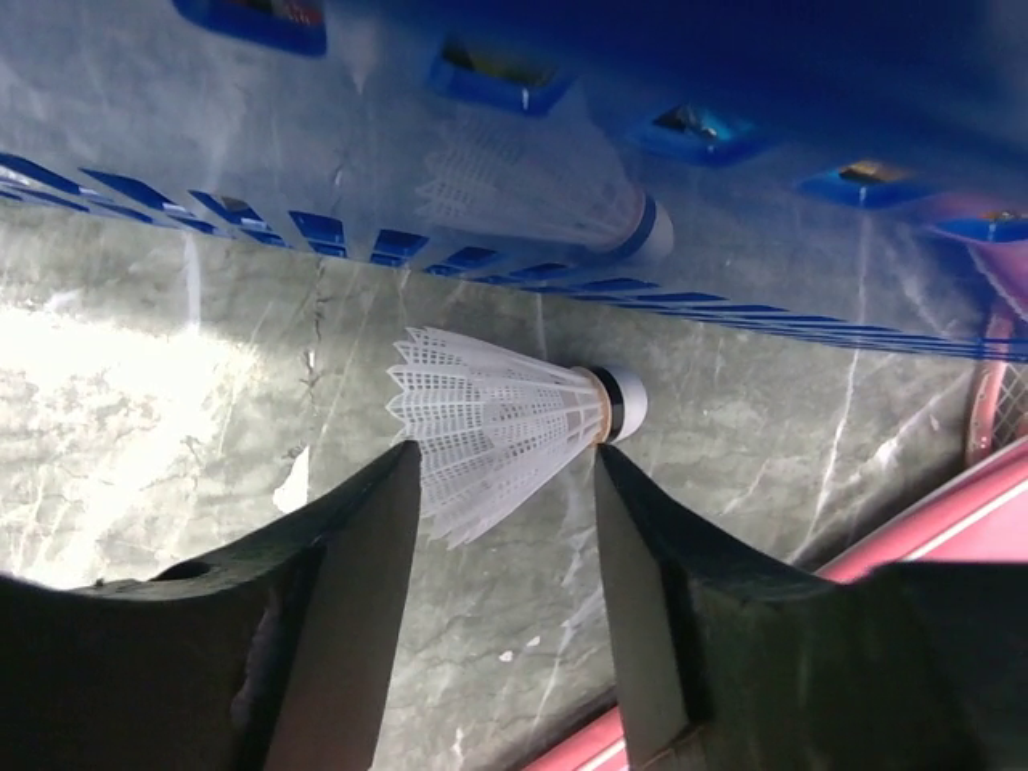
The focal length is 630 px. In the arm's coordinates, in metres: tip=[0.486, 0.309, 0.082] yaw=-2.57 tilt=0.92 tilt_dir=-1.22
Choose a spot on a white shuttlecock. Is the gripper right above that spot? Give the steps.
White shuttlecock: at (498, 418)
Spot straight below the gripper: (470, 445)
Offset right in the picture ≈ 0.007 m
Offset up in the picture ≈ 0.009 m
Picture right, in the arm's axes = (cos(yaw), sin(yaw)) = (cos(-2.57), sin(-2.57)) = (-0.841, -0.541)
Picture up, in the arm's axes = (-sin(yaw), cos(yaw)) = (0.541, -0.841)
Move = offset right × picture right + offset up × picture up = 0.007 × (-0.841, -0.541) + 0.009 × (0.541, -0.841) = (-0.001, -0.011) m
Target = tip + move = (0.486, 0.309) + (-0.001, -0.011) = (0.485, 0.298) m
Distance to move = √((-0.001)² + (-0.011)²) = 0.011 m
Lined up (within 0.02 m)? 0.011 < 0.02, so yes
